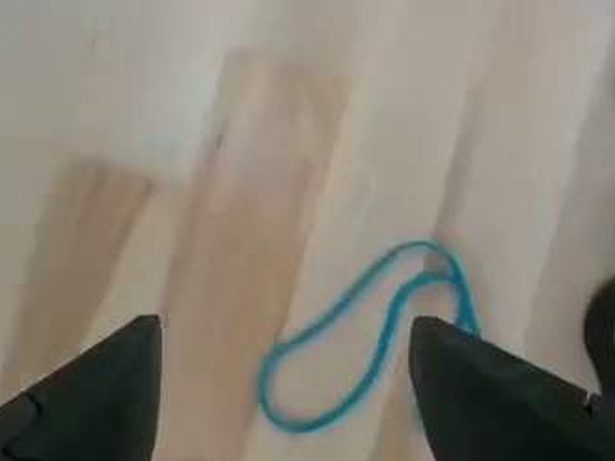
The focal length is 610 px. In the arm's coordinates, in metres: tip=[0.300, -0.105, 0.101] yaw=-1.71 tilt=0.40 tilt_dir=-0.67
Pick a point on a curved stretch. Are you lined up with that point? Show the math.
Curved stretch: at (450, 277)
Where the gripper would land: (204, 289)
Error right in the image ≈ 0.091 m
Error up in the image ≈ 0.003 m
Image right, in the arm's axes = (cos(yaw), sin(yaw)) = (cos(-1.71), sin(-1.71)) = (-0.139, -0.990)
Image up, in the arm's axes = (-sin(yaw), cos(yaw)) = (0.990, -0.139)
Move = error right × image right + error up × image up = 0.091 × (-0.139, -0.990) + 0.003 × (0.990, -0.139) = (-0.010, -0.091) m
New position = tip + move = (0.300, -0.105) + (-0.010, -0.091) = (0.290, -0.196) m
Length of the move = √((-0.010)² + (-0.091)²) = 0.092 m
Lined up (within 0.02 m)? 0.092 ≥ 0.02, so no
